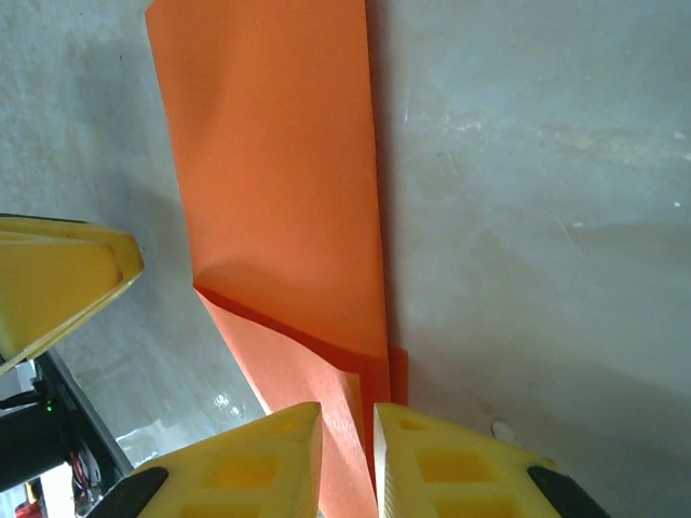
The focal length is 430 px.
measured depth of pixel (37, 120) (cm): 28.4
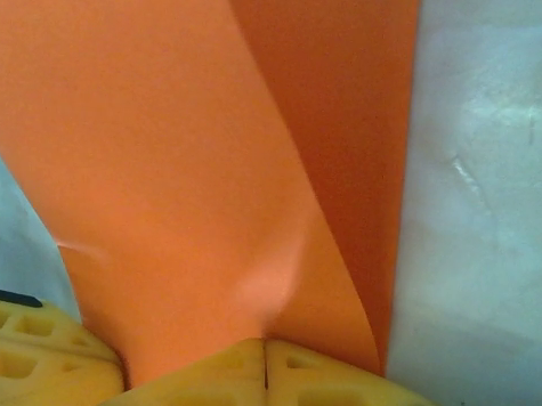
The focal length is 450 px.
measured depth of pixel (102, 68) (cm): 9.7
